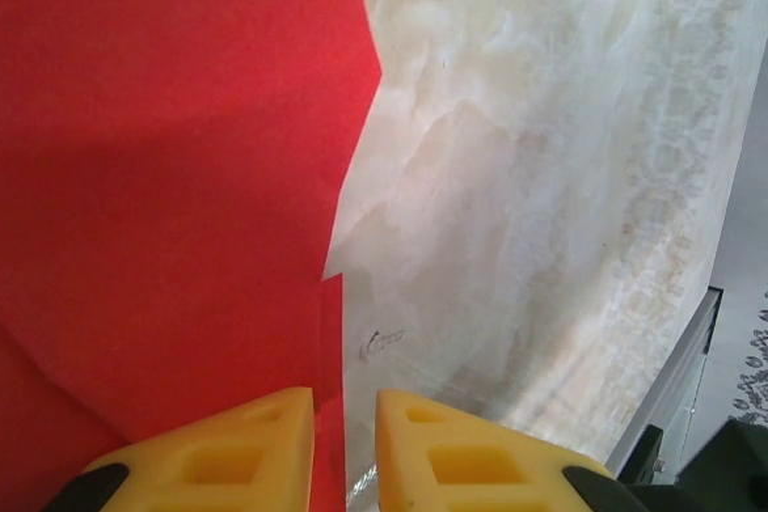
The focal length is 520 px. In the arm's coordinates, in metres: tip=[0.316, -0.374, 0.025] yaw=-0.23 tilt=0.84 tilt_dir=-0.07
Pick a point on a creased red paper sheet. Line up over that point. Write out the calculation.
Creased red paper sheet: at (155, 75)
Going straight down, the gripper lands at: (322, 398)
Gap right in the image: about -0.025 m
Gap up in the image: about 0.060 m
Image right, in the arm's axes = (cos(yaw), sin(yaw)) = (cos(-0.23), sin(-0.23)) = (0.974, -0.228)
Image up, in the arm's axes = (-sin(yaw), cos(yaw)) = (0.228, 0.974)
Move = gap right * image right + gap up * image up = -0.025 * (0.974, -0.228) + 0.060 * (0.228, 0.974) = (-0.011, 0.064) m
Target = tip + move = (0.316, -0.374) + (-0.011, 0.064) = (0.305, -0.310) m
Length of the move = sqrt((-0.011)^2 + 0.064^2) = 0.065 m
Lined up before moving (within 0.02 m)? 0.065 >= 0.02, so no
